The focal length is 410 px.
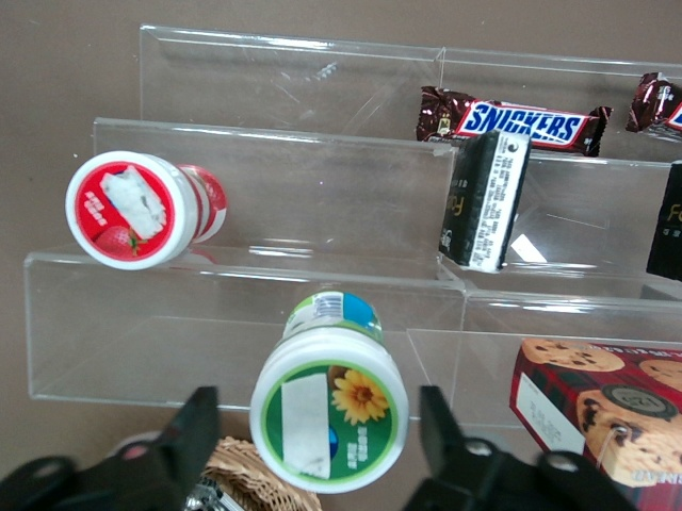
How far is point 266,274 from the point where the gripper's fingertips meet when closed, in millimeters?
82

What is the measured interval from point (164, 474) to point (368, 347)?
0.225ft

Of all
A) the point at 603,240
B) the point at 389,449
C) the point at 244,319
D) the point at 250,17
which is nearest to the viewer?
the point at 389,449

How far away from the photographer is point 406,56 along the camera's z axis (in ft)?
1.111

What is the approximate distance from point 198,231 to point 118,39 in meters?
0.224

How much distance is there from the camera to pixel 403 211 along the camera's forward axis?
277mm

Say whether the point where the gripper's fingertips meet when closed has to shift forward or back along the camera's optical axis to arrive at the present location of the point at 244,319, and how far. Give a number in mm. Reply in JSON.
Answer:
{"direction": "forward", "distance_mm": 62}

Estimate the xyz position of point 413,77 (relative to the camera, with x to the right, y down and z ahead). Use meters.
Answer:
(0.057, -0.150, 0.341)

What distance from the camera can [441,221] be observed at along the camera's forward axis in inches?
10.82

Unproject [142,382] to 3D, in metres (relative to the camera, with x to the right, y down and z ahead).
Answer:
(-0.109, 0.068, 0.219)

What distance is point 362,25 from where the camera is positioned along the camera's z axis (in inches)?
13.16

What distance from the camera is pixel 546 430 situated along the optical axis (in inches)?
7.12

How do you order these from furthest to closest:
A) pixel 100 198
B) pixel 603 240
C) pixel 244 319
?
pixel 603 240 → pixel 244 319 → pixel 100 198

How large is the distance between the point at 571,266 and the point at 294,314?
21.3cm

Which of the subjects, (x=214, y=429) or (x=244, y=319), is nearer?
(x=214, y=429)

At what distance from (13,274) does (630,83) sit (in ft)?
1.837

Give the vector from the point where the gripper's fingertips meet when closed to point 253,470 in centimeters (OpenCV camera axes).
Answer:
(-6.9, 12.9, 19.2)

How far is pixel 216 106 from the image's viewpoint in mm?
342

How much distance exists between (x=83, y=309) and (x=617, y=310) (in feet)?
0.925

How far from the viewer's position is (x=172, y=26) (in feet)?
1.086

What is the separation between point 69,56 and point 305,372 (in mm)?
355

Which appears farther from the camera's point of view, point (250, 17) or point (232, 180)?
point (250, 17)

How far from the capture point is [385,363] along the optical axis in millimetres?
136

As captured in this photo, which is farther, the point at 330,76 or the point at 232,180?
the point at 330,76

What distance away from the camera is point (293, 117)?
1.130 ft

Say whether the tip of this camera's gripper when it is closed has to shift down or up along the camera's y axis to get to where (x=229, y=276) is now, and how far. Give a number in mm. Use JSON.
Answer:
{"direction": "up", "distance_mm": 43}

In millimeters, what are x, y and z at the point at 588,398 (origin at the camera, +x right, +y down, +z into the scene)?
(96, 56, 160)
